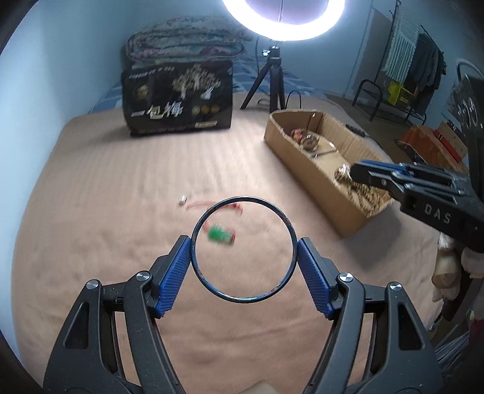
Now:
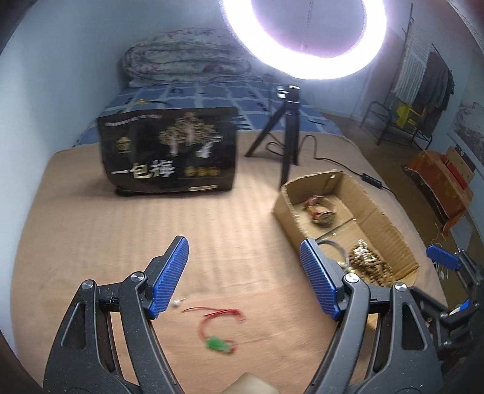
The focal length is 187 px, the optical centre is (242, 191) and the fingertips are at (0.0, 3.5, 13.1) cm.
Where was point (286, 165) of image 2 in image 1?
[273, 106]
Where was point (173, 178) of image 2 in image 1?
[181, 117]
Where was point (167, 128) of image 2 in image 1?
[178, 76]
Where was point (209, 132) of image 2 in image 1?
[211, 79]
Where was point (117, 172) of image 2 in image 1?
[136, 114]
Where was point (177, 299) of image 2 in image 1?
[183, 197]
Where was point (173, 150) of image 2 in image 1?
[182, 94]
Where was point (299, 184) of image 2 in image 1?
[284, 117]
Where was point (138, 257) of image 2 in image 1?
[151, 174]
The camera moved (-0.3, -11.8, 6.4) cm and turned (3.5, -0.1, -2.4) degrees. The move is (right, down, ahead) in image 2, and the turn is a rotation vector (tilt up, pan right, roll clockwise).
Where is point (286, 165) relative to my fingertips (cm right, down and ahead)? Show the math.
Same point in image 1: (273, 106)
Lens distortion: too large to triangulate
Estimated depth ~ 34.4 cm
Right of the camera ~ 8.3 cm
Down from the camera ~ -4.9 cm
From the fingertips = (right, down, depth) - fingertips = (8.3, -4.9, 34.4) - (0.0, 3.5, 13.1) = (8.3, -8.4, 21.3) cm
Is that point where the fingertips would close? no
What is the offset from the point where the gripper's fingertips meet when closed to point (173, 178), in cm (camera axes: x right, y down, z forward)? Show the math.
Same point in image 1: (181, 117)
Lens distortion: too large to triangulate
Estimated depth ~ 30.3 cm
Right of the camera ~ -11.7 cm
Down from the camera ~ -2.2 cm
From the fingertips = (right, down, depth) - fingertips = (-11.7, -2.2, 30.3) - (0.0, 3.5, 13.1) = (-11.7, -5.7, 17.2) cm
Is that point where the fingertips would close? no
